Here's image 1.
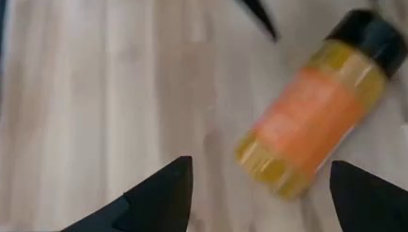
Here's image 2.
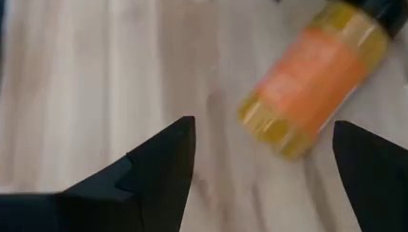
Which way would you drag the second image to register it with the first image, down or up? Down.
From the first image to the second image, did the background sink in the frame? No.
